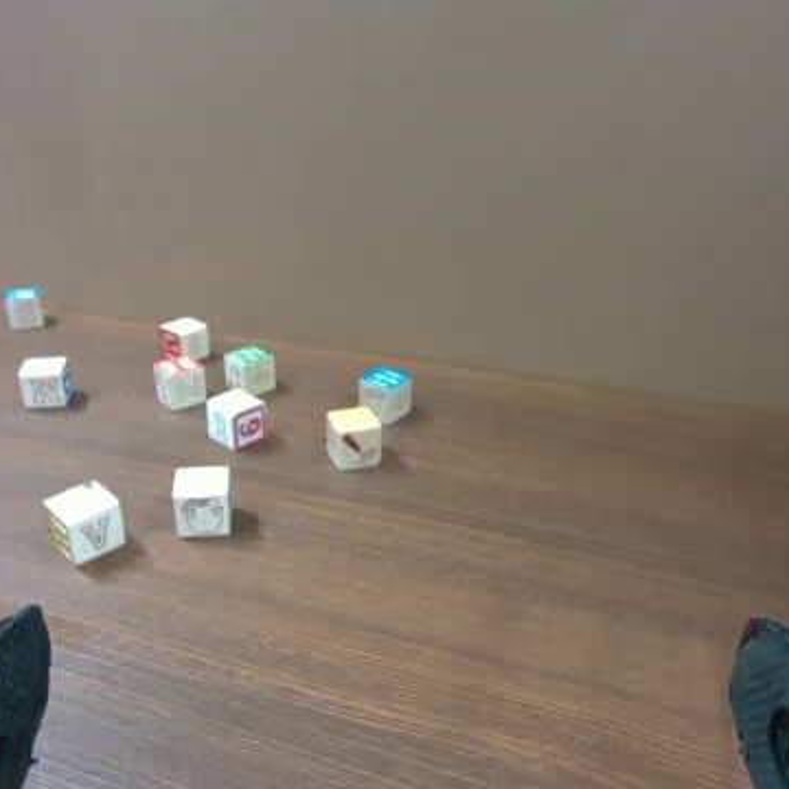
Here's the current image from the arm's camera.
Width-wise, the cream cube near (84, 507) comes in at 40 millimetres.
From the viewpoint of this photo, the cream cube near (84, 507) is 382 millimetres away.
